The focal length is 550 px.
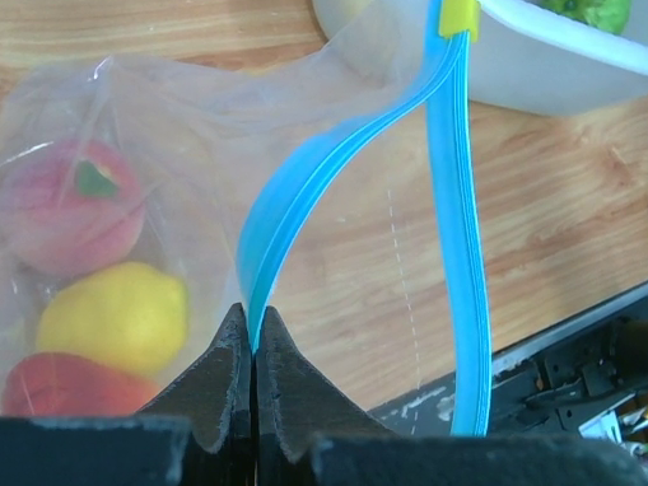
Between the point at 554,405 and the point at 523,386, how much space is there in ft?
0.098

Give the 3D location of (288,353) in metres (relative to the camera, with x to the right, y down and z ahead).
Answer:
(-0.007, 0.022, 0.109)

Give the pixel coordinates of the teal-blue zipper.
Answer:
[461, 197]

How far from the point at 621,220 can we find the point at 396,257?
26.8 cm

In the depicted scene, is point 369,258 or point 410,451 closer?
point 410,451

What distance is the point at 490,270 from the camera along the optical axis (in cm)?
47.1

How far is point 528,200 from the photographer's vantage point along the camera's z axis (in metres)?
0.503

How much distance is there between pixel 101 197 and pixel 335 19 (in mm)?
205

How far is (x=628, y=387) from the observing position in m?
0.505

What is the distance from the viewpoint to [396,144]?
0.441 meters

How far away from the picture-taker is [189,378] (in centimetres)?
9.3

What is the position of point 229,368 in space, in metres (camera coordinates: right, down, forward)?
(-0.018, 0.023, 0.100)

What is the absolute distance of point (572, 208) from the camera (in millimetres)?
529

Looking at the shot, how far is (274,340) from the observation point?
0.117m

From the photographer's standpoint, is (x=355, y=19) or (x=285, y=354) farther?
(x=355, y=19)

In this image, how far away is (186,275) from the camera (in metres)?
0.296

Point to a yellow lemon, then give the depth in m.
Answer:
(115, 317), 0.258 m

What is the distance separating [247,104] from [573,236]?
12.86 inches

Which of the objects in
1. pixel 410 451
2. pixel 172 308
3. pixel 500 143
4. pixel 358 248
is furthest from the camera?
pixel 500 143
